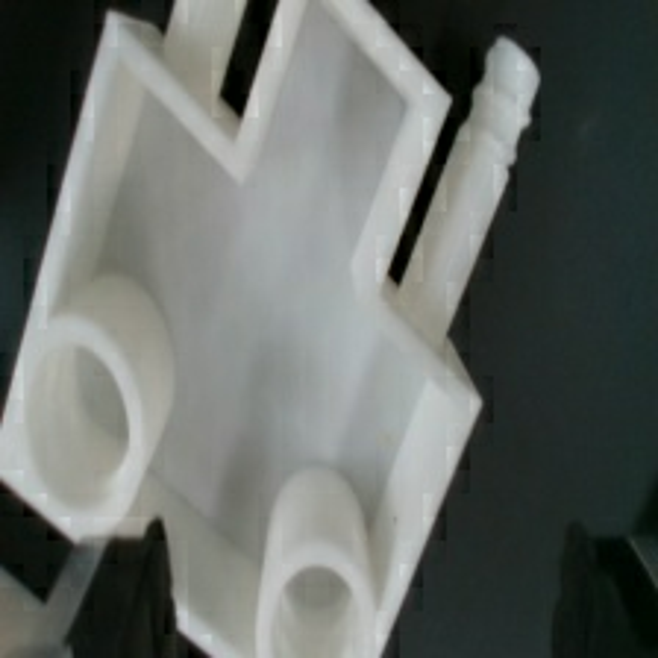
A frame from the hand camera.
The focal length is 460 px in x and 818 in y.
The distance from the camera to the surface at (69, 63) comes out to 5.0 inches.
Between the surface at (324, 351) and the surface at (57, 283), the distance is 2.8 inches.
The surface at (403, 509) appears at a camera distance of 5.2 inches.
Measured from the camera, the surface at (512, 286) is 5.6 inches away.
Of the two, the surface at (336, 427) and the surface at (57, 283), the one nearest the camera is the surface at (57, 283).
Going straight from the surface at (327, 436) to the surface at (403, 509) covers 1.1 inches.
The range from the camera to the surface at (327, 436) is 5.8 inches.
